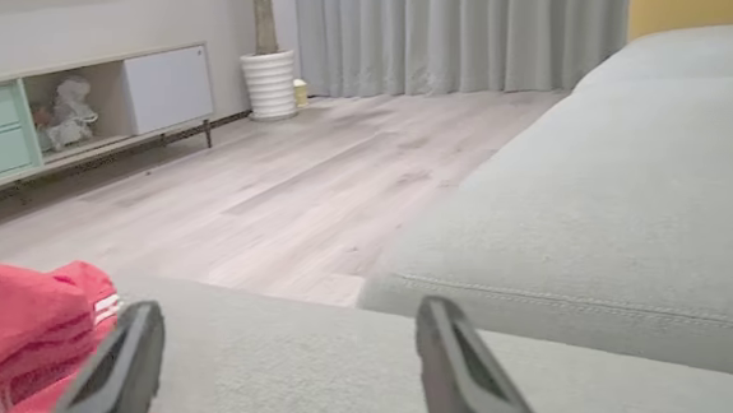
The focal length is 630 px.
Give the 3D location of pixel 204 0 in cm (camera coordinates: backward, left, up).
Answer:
(-344.5, 88.3, 111.6)

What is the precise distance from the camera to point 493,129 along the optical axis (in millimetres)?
2840

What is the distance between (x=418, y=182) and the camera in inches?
84.59

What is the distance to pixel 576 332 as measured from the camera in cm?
55.3

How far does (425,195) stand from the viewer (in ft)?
6.571

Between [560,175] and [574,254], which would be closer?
[574,254]

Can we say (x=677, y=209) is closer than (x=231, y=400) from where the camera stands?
No

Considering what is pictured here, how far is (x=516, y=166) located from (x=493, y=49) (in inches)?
121.82

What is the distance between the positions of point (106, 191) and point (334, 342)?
225.4 cm

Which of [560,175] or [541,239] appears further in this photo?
[560,175]

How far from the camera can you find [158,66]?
2.710 metres

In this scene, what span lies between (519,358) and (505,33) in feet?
11.741

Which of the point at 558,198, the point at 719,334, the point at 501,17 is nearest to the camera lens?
the point at 719,334

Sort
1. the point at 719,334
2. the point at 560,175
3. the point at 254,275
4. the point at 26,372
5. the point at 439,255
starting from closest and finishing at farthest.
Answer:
the point at 26,372 → the point at 719,334 → the point at 439,255 → the point at 560,175 → the point at 254,275

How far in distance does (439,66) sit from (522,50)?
19.04 inches

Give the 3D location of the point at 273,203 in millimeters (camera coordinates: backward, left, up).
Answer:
(-2074, 310, 10)

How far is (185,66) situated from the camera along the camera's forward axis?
2.857 m

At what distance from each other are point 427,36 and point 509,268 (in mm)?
3520

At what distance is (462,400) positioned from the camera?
0.276 ft

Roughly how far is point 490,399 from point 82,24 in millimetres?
3071

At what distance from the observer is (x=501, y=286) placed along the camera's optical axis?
1.953 ft

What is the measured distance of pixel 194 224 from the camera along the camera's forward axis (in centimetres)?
190.7

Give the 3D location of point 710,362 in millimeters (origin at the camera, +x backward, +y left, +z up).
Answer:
(-508, -263, -122)
